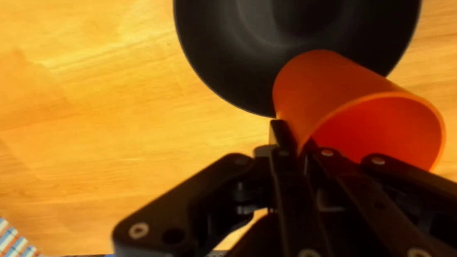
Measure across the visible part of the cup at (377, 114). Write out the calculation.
Actual size: about 9.8 cm
Endpoints: (273, 90), (444, 130)
Apparent size = sqrt((444 - 273)^2 + (130 - 90)^2) = 176 px
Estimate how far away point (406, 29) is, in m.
0.23
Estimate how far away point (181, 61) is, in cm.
33.3
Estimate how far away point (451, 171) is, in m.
0.37
